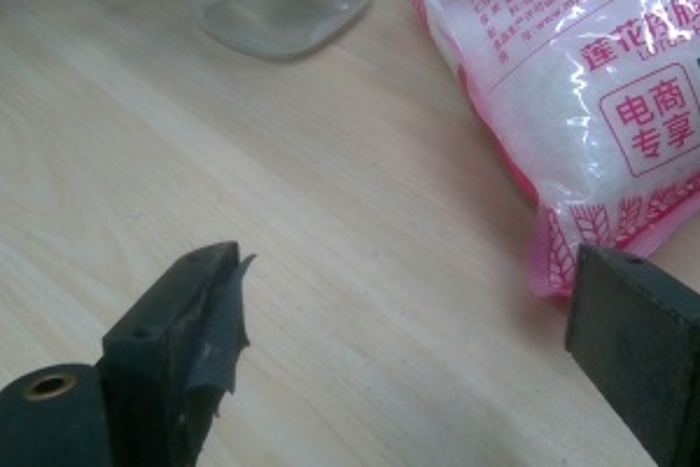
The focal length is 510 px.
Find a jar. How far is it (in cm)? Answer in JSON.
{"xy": [274, 3], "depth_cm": 24.3}
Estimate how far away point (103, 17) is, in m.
0.24
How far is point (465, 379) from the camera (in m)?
0.14
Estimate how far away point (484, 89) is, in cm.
15.9
